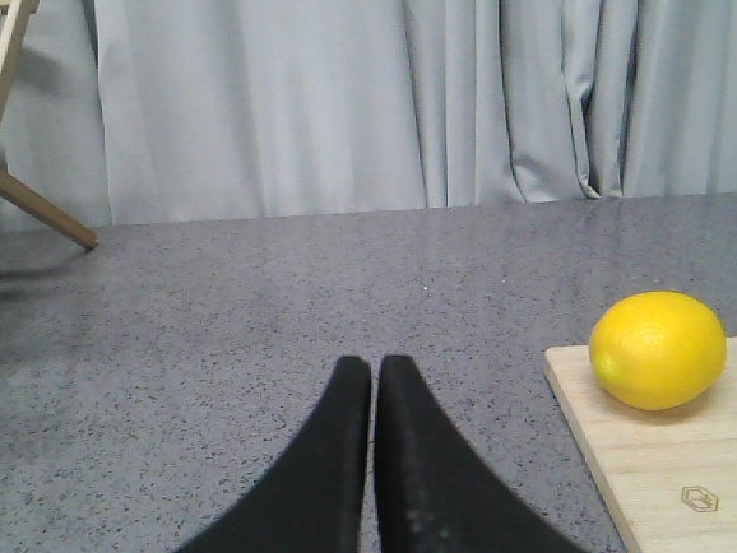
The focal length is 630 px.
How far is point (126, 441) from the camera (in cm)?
40.5
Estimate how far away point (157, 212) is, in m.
0.758
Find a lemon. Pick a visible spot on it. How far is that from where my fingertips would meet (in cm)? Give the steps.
Where the fingertips would meet: pixel (373, 400), depth ≈ 11.6 cm
Lemon: pixel (659, 342), depth ≈ 35.1 cm
Forward = object depth − fingertip depth = 35.1 − 11.6 = 23.5 cm
Right of the fingertips ≈ 15.8 cm
Down from the fingertips ≈ 3.4 cm
Total distance = √(forward² + right² + down²) = √(23.5² + 15.8² + 3.4²) = 28.5 cm
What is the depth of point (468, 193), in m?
0.753
